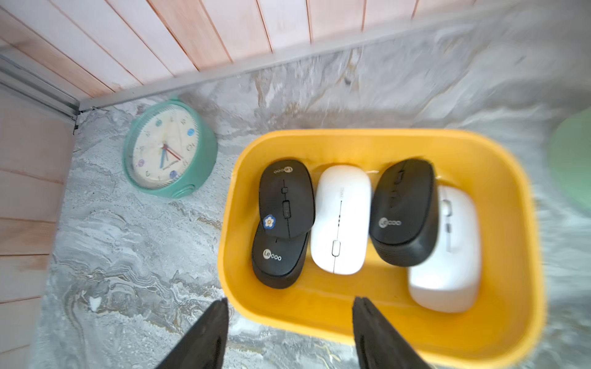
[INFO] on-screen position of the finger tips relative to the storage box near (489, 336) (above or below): Above.
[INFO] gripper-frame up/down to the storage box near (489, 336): Down by 69 mm.
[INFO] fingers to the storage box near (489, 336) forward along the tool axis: 26 mm.
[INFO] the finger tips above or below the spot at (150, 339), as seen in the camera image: Above.
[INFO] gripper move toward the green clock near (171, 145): Left by 158 mm, up by 12 mm and forward by 208 mm.
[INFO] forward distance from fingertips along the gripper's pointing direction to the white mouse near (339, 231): 100 mm.
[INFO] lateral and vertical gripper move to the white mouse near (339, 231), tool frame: Right by 48 mm and down by 37 mm.
